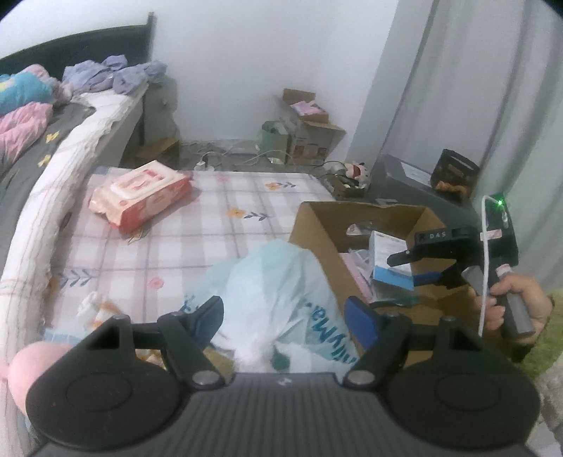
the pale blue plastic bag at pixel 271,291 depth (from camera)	9.6 inches
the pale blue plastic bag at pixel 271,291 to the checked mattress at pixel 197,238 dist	9.2 inches
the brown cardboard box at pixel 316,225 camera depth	13.0 inches
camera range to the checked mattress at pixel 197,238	16.7 inches
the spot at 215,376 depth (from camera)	2.4 inches
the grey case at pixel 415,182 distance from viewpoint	42.8 inches
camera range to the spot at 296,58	61.3 inches
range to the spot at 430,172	53.6 inches
